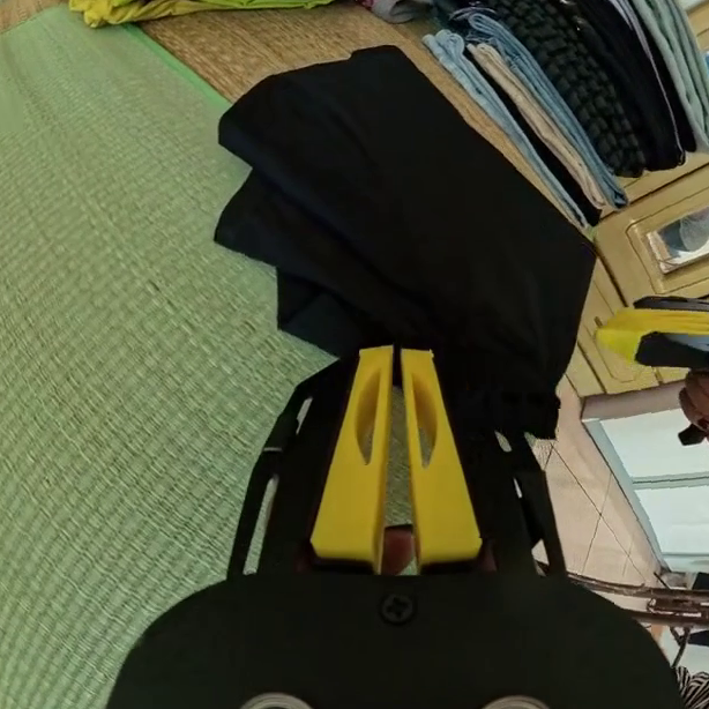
The spot at pixel 508,523 is at a depth of 6.1 cm.
The spot at pixel 223,177 is at a depth of 19.6 cm.
The spot at pixel 582,199 is at a depth of 39.3 cm.
The spot at pixel 154,373 is at a depth of 15.2 cm.
The spot at pixel 178,210 is at a depth of 17.8 cm.
The spot at pixel 273,380 is at a depth of 17.6 cm.
